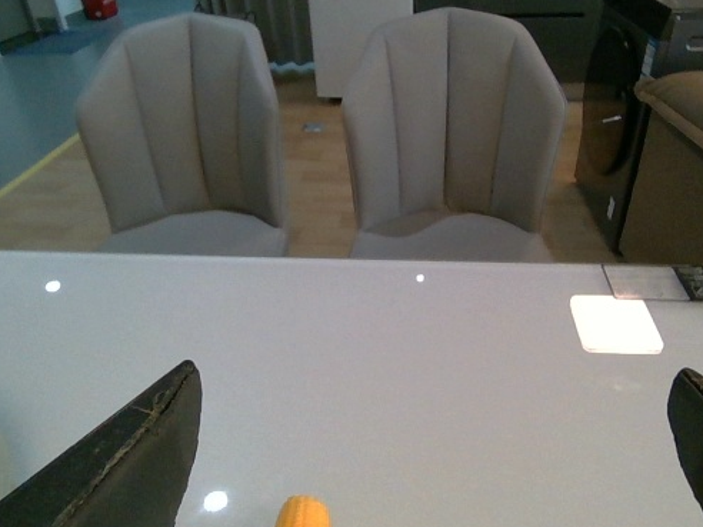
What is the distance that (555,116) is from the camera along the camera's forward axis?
3.623 feet

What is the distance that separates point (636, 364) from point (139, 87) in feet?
3.736

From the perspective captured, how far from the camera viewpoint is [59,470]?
0.074 m

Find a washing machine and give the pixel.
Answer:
[673,66]

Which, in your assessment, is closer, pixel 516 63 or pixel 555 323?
pixel 555 323

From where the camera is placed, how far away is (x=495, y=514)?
17.99 inches

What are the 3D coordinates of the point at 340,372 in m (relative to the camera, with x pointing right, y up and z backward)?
(-0.011, -0.116, -0.611)

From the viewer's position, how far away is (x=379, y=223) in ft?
4.448

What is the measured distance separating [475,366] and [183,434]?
54.5cm

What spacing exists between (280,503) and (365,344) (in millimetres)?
217

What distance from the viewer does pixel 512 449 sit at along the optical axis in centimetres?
51.2

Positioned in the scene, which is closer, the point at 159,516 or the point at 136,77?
the point at 159,516

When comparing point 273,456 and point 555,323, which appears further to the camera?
point 555,323

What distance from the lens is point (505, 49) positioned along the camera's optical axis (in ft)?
3.705

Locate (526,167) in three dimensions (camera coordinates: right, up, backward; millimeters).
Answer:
(374, 205, -1193)

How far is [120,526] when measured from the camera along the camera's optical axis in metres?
0.077

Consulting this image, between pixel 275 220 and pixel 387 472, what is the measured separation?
975 mm

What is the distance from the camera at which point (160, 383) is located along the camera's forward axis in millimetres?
92
